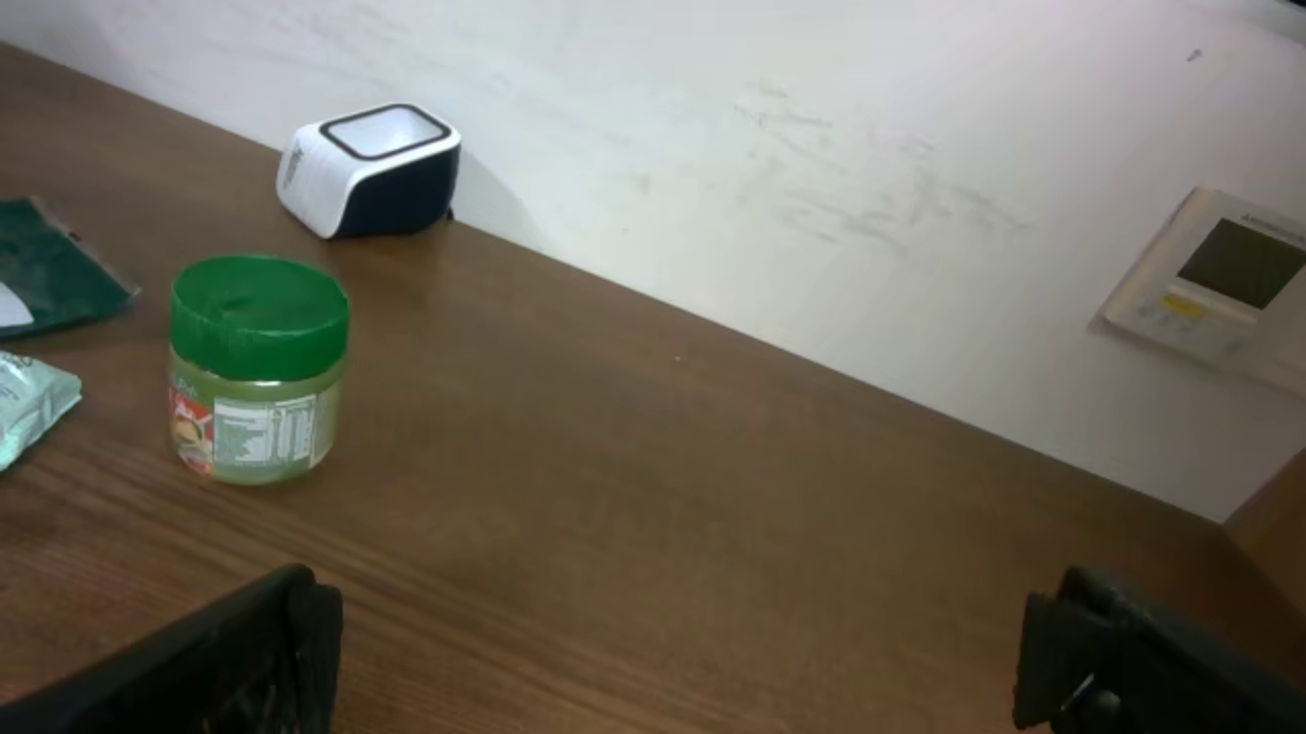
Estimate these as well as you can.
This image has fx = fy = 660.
Please, the length of the jar? A rough figure will do.
About 10 cm.

From where this photo was taken, how far away is the green packet at column 62, row 292? A rough figure will do.
About 35 cm.

